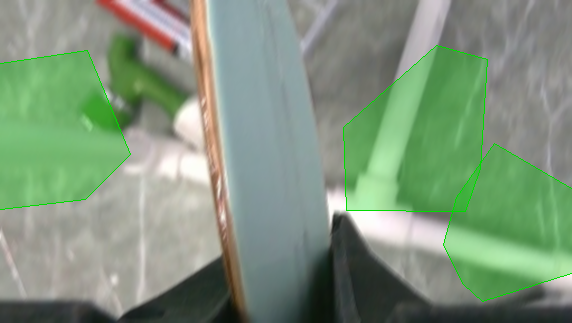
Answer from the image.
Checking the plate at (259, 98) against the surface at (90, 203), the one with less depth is the plate at (259, 98).
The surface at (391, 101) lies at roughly 394 mm from the camera.
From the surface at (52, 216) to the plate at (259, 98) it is 418 mm.
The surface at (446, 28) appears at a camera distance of 406 mm.
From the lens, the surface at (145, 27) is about 422 mm away.
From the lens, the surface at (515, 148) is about 400 mm away.
